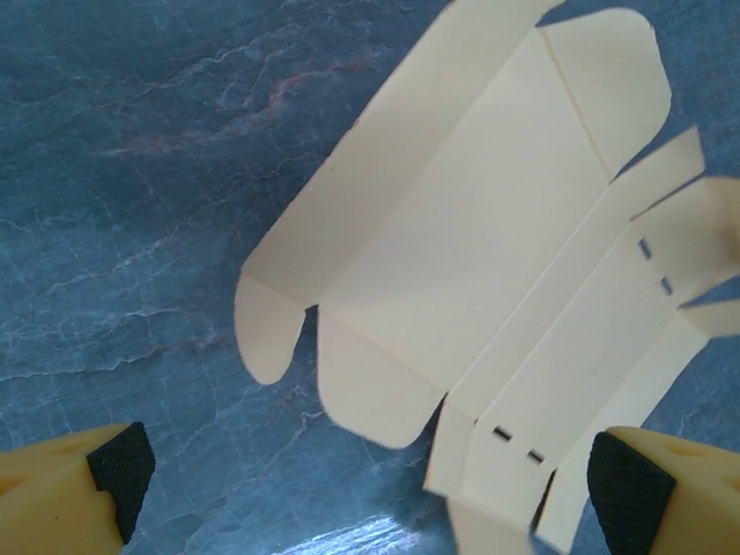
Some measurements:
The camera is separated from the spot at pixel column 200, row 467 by 22 cm.
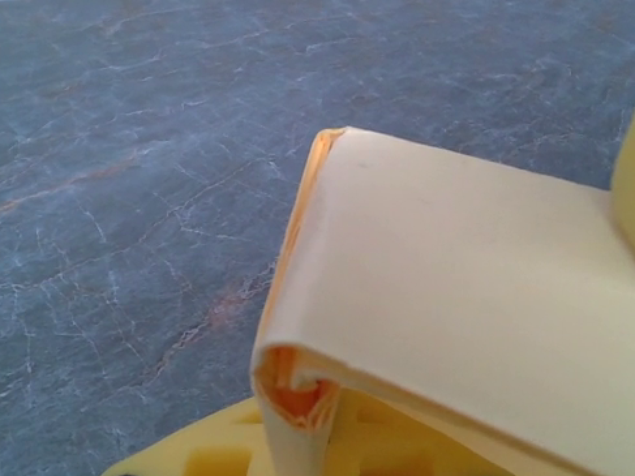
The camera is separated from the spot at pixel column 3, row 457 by 14 cm.
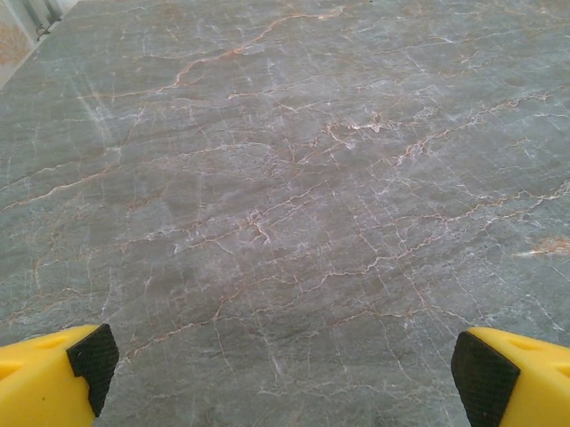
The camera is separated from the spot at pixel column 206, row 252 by 18 cm.
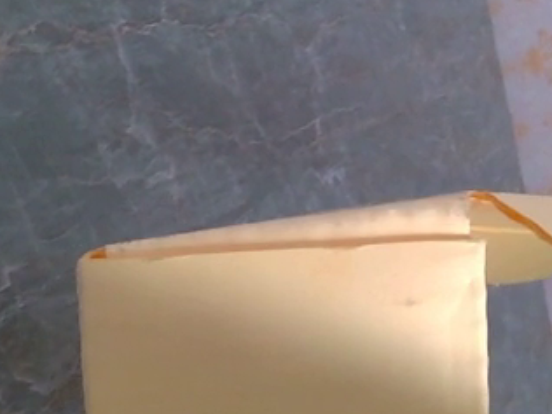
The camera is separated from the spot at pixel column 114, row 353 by 6 cm.
